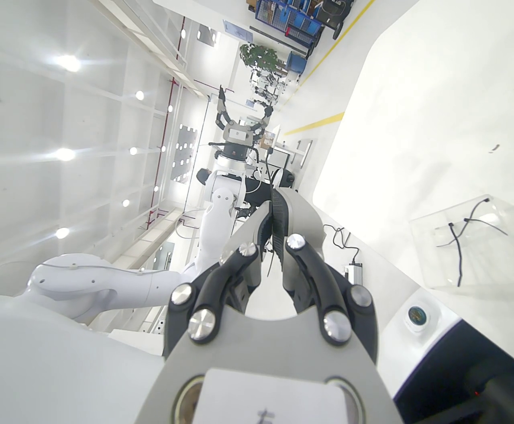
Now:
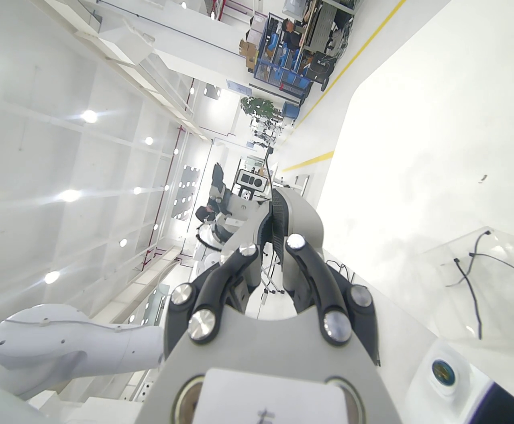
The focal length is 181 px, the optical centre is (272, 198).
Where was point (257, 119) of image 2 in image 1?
[258, 73]
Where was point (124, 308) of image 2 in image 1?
[134, 261]
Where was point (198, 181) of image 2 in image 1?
[196, 143]
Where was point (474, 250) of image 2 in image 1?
[469, 216]
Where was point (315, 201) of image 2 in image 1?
[318, 169]
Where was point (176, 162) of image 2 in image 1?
[171, 121]
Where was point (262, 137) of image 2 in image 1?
[263, 95]
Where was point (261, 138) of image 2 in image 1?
[262, 96]
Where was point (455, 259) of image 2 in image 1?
[450, 223]
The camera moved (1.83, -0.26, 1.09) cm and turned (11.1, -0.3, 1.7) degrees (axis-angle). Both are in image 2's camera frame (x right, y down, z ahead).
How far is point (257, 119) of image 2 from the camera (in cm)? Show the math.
In image 1: (258, 73)
Lens distortion: small
With the camera's turn undone = (258, 73) rotated by (-11.1, 0.3, -1.7) degrees = (258, 120)
Shift in x = 258 - 257 = 1 px, too small to triangulate
Depth ≈ 566.3 cm
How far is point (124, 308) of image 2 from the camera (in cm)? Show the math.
In image 1: (134, 261)
Lens distortion: small
With the camera's turn undone = (134, 261) rotated by (-11.1, 0.3, -1.7) degrees = (125, 308)
Shift in x = 125 - 124 = 1 px, too small to triangulate
Depth ≈ 515.2 cm
